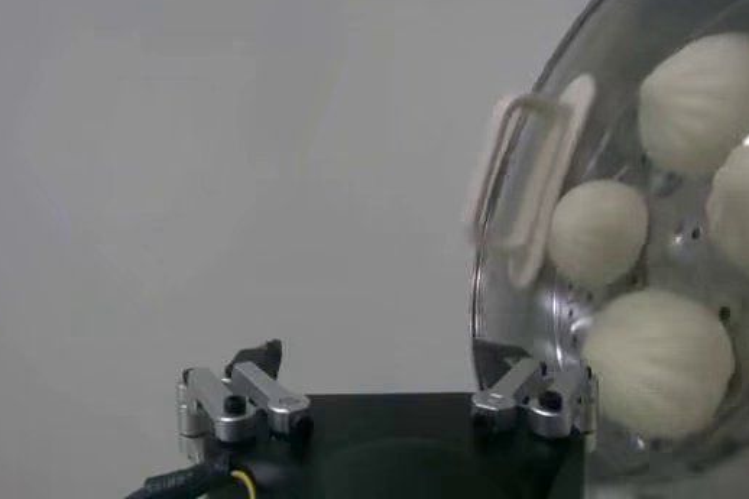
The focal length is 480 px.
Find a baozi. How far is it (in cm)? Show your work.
Pixel: (657, 360)
Endpoints: (626, 430), (685, 299)
Size in the image = √((685 - 626)² + (430 - 299)²) = 144 px
Real size ≈ 7.5 cm
Distance from the camera = focal length · real size / size in the image = 480 · 7.5 / 144 = 25.0 cm
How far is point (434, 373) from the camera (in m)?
0.618
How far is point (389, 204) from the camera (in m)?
0.600
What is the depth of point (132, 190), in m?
0.580
